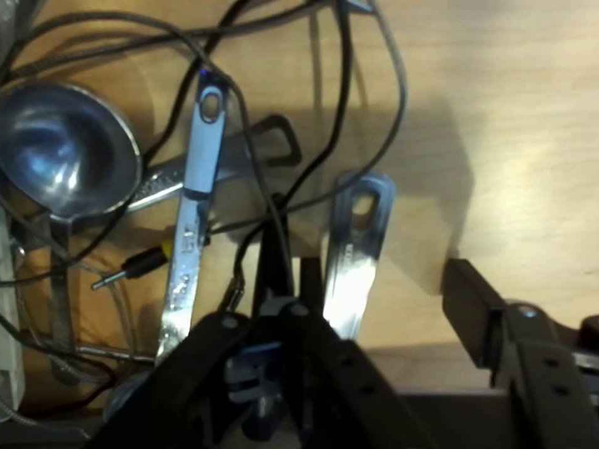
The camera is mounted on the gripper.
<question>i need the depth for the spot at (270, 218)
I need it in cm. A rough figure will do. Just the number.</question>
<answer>16</answer>
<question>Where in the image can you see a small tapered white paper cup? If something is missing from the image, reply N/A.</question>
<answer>N/A</answer>
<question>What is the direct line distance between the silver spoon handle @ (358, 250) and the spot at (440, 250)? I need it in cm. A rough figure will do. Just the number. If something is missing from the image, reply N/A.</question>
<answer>3</answer>
